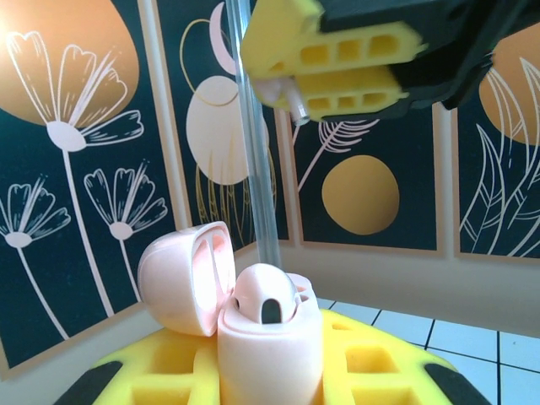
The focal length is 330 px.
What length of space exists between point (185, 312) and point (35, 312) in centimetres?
51.9

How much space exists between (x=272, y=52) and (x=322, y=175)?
0.677 m

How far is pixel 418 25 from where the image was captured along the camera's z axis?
104mm

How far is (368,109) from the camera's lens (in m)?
0.151

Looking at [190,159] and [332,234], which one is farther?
[332,234]

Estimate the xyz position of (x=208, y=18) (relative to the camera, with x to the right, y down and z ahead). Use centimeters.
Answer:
(-13.2, -41.1, 73.5)

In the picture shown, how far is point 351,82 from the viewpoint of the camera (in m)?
0.139

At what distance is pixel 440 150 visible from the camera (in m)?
0.632

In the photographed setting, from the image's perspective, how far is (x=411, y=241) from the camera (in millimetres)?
699

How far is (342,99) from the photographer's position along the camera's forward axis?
0.148 meters

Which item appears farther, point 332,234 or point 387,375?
point 332,234

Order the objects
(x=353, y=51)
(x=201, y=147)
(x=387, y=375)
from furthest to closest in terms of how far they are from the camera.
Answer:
(x=201, y=147) > (x=353, y=51) > (x=387, y=375)

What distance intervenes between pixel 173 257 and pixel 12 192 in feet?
1.617

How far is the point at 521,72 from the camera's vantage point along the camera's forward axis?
53.9 centimetres

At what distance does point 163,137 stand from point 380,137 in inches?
17.23

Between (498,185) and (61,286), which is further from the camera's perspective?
(498,185)

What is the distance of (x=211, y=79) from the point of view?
74.3 cm

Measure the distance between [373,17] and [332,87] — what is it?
40mm

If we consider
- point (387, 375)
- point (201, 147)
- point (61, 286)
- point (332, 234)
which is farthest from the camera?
point (332, 234)

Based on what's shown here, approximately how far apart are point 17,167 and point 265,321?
516 mm

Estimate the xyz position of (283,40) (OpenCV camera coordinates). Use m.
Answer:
(0.005, -0.055, 0.113)

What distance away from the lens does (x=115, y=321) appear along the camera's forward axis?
558 mm

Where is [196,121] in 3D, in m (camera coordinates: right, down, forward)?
(-0.153, -0.175, 0.708)
